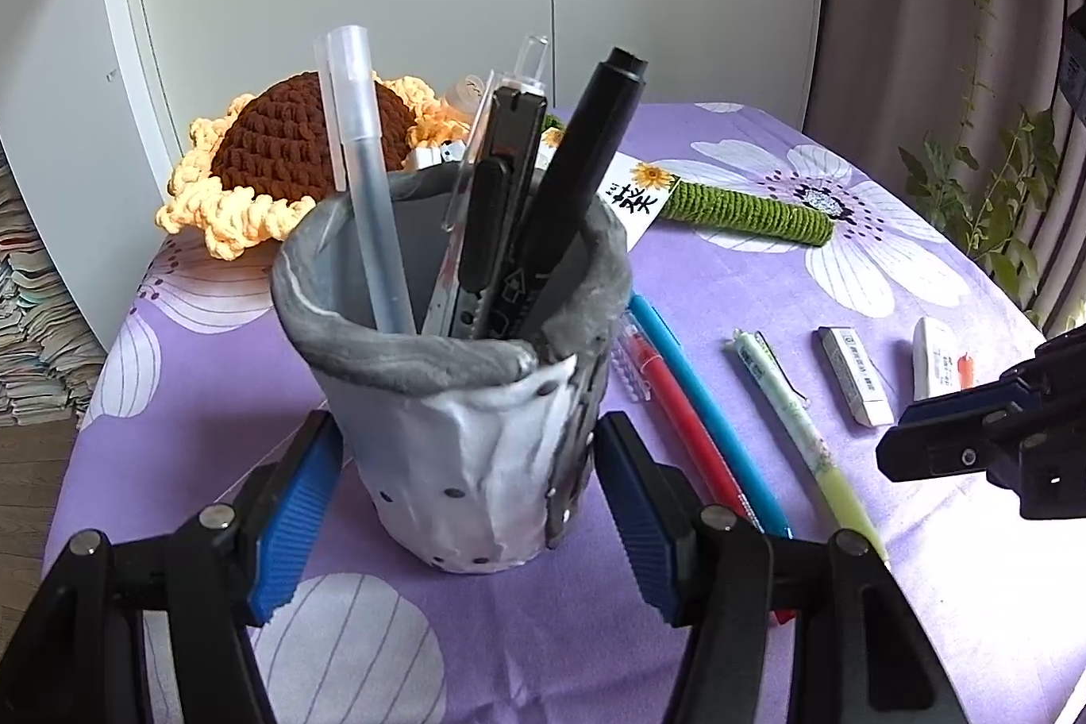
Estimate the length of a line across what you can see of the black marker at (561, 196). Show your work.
Physical size ≈ 1.1 cm
Opposite edges: (539, 185), (587, 208)
Size in pixels = √((587 - 539)² + (208 - 185)²) = 53 px
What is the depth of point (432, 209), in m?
0.120
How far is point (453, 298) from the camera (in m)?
0.107
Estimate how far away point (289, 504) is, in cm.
8.1
